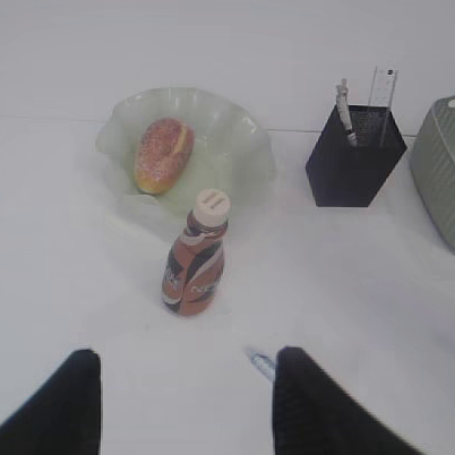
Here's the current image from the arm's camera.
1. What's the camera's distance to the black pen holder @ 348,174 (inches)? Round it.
approximately 26 inches
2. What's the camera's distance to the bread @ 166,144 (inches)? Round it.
approximately 26 inches
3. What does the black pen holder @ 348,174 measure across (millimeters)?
approximately 93 millimeters
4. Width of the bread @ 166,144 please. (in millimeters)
approximately 60 millimeters
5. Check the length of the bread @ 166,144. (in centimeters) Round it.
approximately 10 centimeters
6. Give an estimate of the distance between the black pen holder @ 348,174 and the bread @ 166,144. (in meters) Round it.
approximately 0.22 meters
